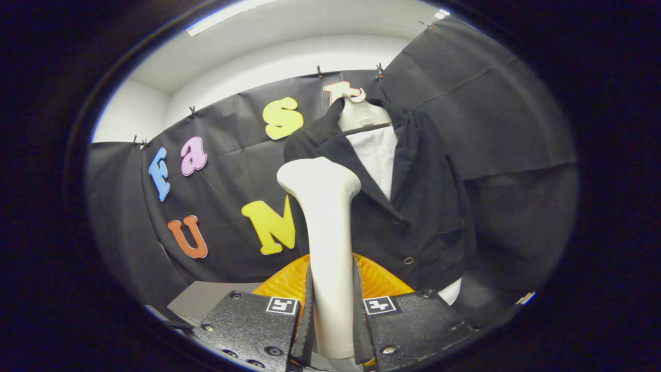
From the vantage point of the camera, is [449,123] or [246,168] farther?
[246,168]

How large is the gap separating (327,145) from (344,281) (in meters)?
0.30

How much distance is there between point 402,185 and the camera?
1.087 ft

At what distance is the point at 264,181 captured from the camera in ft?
2.34

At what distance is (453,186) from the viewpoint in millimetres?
344

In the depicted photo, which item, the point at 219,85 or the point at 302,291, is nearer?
the point at 302,291

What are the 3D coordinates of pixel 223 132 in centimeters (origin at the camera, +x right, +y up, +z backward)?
(-56.1, 35.1, -67.0)

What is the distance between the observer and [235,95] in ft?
2.15

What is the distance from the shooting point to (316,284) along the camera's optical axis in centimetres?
9.4

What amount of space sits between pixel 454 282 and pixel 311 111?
0.99 m

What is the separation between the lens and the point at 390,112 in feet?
1.17

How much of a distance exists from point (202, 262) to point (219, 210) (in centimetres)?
42.6

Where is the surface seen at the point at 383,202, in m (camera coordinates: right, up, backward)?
(0.098, -0.022, -0.328)

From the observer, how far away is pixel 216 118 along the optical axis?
649 millimetres

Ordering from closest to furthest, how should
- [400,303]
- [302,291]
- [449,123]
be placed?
1. [400,303]
2. [302,291]
3. [449,123]

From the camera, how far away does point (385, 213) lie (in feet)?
1.10

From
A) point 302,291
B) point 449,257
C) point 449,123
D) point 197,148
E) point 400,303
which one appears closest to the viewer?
point 400,303

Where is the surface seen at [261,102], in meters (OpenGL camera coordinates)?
(-0.373, 0.530, -0.687)

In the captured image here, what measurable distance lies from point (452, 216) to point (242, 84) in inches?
46.66

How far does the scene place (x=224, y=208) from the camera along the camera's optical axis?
688 mm

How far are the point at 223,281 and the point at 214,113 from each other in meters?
1.09

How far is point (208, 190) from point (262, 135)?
0.41 meters

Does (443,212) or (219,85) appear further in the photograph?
(219,85)
